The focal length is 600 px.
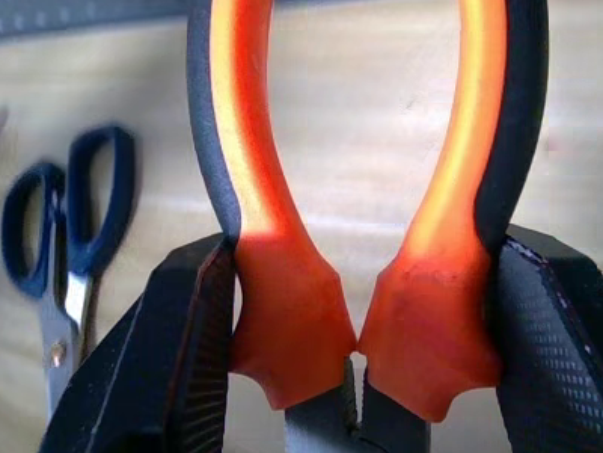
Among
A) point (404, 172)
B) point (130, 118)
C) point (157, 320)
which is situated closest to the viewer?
point (157, 320)

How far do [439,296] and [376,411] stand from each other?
0.065 ft

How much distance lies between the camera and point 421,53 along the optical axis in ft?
0.731

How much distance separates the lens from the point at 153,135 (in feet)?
0.935

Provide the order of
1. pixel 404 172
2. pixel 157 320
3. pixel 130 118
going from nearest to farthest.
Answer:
pixel 157 320 < pixel 404 172 < pixel 130 118

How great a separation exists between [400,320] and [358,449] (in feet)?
0.067

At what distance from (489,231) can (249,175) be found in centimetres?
3.5

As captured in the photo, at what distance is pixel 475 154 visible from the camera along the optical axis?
79mm

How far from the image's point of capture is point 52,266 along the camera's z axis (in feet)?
0.902

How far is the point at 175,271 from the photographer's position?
0.267ft

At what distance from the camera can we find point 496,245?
3.25 inches

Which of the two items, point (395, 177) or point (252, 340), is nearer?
point (252, 340)

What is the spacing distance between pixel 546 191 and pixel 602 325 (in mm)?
122

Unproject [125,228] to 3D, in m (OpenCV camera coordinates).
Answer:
(-0.079, 0.001, 0.270)

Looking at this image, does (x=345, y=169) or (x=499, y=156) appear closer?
(x=499, y=156)

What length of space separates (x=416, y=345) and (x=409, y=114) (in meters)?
0.145

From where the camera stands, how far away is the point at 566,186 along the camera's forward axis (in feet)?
0.584

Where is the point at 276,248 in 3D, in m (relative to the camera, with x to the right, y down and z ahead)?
(-0.004, 0.003, 0.087)

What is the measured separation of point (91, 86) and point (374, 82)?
17.7 centimetres

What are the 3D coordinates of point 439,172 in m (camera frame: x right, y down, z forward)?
(0.019, -0.007, 0.083)

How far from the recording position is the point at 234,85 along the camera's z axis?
87mm

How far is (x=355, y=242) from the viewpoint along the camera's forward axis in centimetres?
20.8

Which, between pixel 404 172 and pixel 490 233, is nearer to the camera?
pixel 490 233
